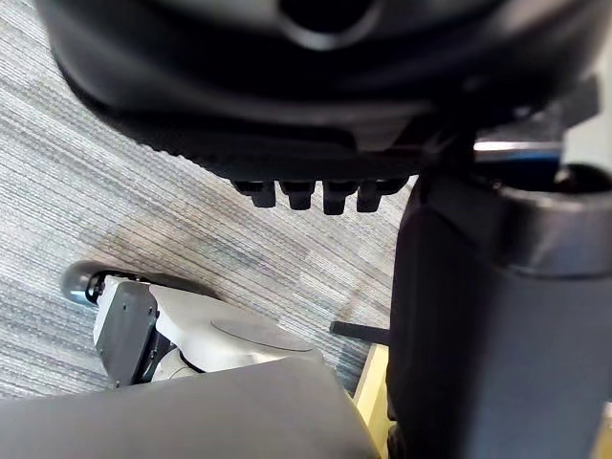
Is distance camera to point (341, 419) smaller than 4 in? Yes
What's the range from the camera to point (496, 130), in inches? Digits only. 1.8
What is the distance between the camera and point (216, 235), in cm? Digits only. 43.3
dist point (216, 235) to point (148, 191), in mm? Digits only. 108
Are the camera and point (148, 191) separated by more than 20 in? No
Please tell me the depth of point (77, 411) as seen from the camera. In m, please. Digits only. 0.063
